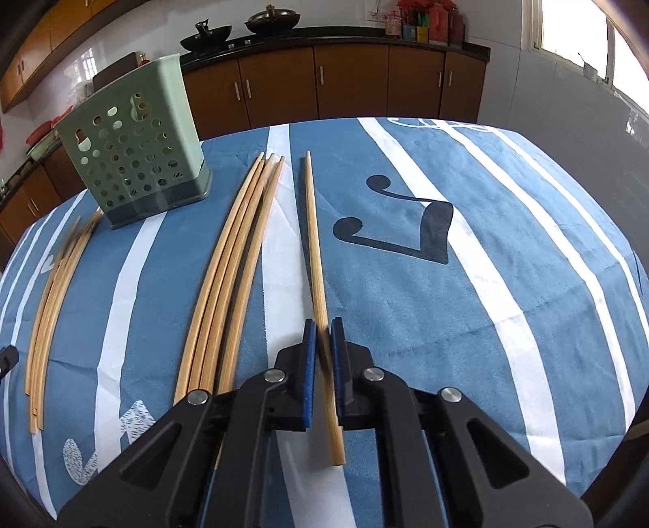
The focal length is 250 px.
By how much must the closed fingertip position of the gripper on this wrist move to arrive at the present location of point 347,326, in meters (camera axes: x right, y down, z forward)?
(0.011, -0.003, 0.004)

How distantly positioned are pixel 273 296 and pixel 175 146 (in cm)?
15.7

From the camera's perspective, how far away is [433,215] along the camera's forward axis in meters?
0.19

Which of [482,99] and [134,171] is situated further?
[482,99]

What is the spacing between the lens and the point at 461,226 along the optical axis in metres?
0.18

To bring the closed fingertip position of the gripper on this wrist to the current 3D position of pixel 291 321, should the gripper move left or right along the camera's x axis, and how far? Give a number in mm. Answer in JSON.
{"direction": "left", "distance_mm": 19}

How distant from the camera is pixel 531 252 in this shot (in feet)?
0.52

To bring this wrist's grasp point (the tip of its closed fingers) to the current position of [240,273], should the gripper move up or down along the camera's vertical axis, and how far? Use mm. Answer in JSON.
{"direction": "up", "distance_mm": 30}

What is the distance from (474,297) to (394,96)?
149.1 centimetres

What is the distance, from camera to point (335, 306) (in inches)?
5.55

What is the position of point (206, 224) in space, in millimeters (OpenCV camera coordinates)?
(-100, -33, 194)

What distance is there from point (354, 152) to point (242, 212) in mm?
146

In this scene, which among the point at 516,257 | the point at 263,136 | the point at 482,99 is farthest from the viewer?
the point at 482,99

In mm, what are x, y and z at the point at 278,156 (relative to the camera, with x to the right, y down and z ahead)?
(-52, -121, 261)

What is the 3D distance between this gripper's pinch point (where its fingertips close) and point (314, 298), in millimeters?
21

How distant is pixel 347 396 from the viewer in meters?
0.07

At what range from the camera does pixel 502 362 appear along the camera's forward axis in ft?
0.36

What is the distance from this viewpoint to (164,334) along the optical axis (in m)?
0.13

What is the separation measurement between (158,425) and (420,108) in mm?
1723

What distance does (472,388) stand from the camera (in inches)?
4.07

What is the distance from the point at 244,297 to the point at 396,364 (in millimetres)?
93

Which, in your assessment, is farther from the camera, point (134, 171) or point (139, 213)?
point (139, 213)

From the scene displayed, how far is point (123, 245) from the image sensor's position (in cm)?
18.8

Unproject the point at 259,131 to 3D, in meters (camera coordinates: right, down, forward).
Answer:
(-0.093, -0.191, 0.318)

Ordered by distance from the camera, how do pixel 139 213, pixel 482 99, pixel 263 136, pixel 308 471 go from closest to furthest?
pixel 308 471
pixel 139 213
pixel 263 136
pixel 482 99

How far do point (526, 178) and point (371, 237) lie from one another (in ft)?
0.87

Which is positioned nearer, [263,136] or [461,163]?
[461,163]
